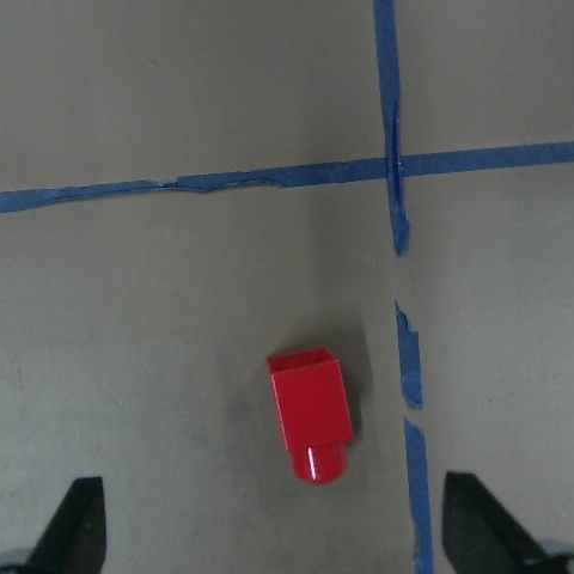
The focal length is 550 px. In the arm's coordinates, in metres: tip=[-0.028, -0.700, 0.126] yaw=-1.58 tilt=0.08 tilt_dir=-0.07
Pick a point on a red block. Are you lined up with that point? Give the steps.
Red block: at (307, 385)
Where the gripper would land: (254, 401)
Offset right in the image ≈ 0.023 m
Offset up in the image ≈ 0.014 m
Image right, in the arm's axes = (cos(yaw), sin(yaw)) = (cos(-1.58), sin(-1.58)) = (-0.009, -1.000)
Image up, in the arm's axes = (-sin(yaw), cos(yaw)) = (1.000, -0.009)
Move = offset right × image right + offset up × image up = 0.023 × (-0.009, -1.000) + 0.014 × (1.000, -0.009) = (0.014, -0.023) m
Target = tip + move = (-0.028, -0.700) + (0.014, -0.023) = (-0.014, -0.723) m
Distance to move = √(0.014² + (-0.023)²) = 0.027 m
Lined up (within 0.02 m)? 0.027 ≥ 0.02, so no
